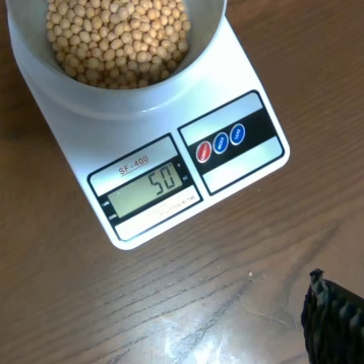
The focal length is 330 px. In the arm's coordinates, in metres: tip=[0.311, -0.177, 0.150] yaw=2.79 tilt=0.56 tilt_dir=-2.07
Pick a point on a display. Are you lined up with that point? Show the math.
Display: pixel (152, 183)
Spot straight below the gripper: (128, 246)
Error right in the image ≈ 0.016 m
Error up in the image ≈ 0.045 m
Image right, in the arm's axes = (cos(yaw), sin(yaw)) = (cos(2.79), sin(2.79)) = (-0.939, 0.344)
Image up, in the arm's axes = (-sin(yaw), cos(yaw)) = (-0.344, -0.939)
Move = error right * image right + error up * image up = 0.016 * (-0.939, 0.344) + 0.045 * (-0.344, -0.939) = (-0.031, -0.037) m
Goal = tip + move = (0.311, -0.177) + (-0.031, -0.037) = (0.280, -0.214) m
Distance to move = sqrt((-0.031)^2 + (-0.037)^2) = 0.048 m
Lined up (within 0.02 m)? 0.048 >= 0.02, so no
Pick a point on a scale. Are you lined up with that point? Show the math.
Scale: pixel (240, 69)
Spot straight below the gripper: (128, 246)
Error right in the image ≈ 0.079 m
Error up in the image ≈ 0.130 m
Image right, in the arm's axes = (cos(yaw), sin(yaw)) = (cos(2.79), sin(2.79)) = (-0.939, 0.344)
Image up, in the arm's axes = (-sin(yaw), cos(yaw)) = (-0.344, -0.939)
Move = error right * image right + error up * image up = 0.079 * (-0.939, 0.344) + 0.130 * (-0.344, -0.939) = (-0.119, -0.095) m
Goal = tip + move = (0.311, -0.177) + (-0.119, -0.095) = (0.192, -0.272) m
Distance to move = sqrt((-0.119)^2 + (-0.095)^2) = 0.152 m
Lined up (within 0.02 m)? 0.152 >= 0.02, so no
